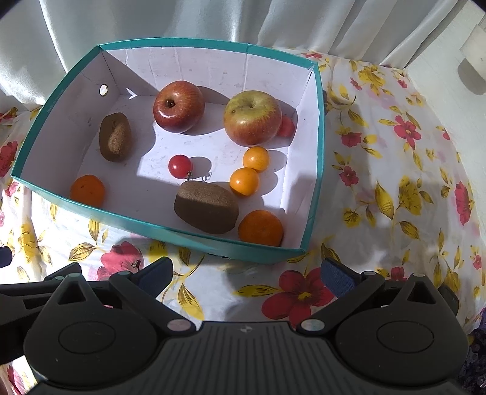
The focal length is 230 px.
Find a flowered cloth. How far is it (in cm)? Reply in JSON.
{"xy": [395, 188], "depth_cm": 28.6}
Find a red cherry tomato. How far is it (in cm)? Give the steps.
Position in the image: (180, 165)
Opposite edges: (180, 154), (180, 179)
Size in the image = 179 - 154 = 25 px
True size ≈ 2.8 cm
Depth = focal length × true size / size in the image = 230 × 2.8 / 25 = 25.8 cm
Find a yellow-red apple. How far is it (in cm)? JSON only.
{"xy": [251, 117], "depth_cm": 22.9}
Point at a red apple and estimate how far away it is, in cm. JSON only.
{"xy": [178, 105], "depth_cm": 23.7}
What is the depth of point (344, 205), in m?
0.27
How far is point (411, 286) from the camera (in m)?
0.07
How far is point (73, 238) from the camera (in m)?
0.23
